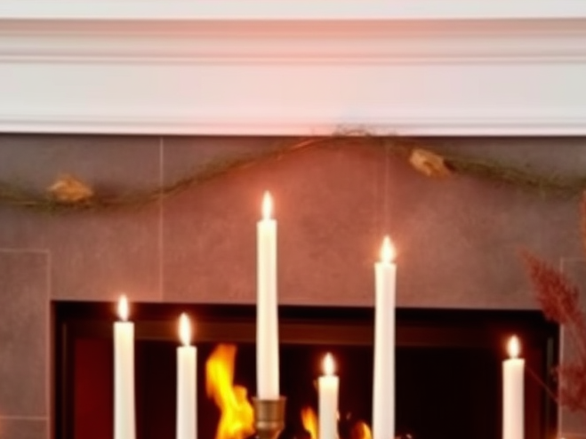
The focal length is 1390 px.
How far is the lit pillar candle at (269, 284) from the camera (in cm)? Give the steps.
Edges: (268, 192), (268, 400)
Actual size: about 22.6 cm
Size in the image = 400 - 192 = 208 px
Depth = focal length * actual size / size in the image = 1390 * 22.6 / 208 = 151.0 cm
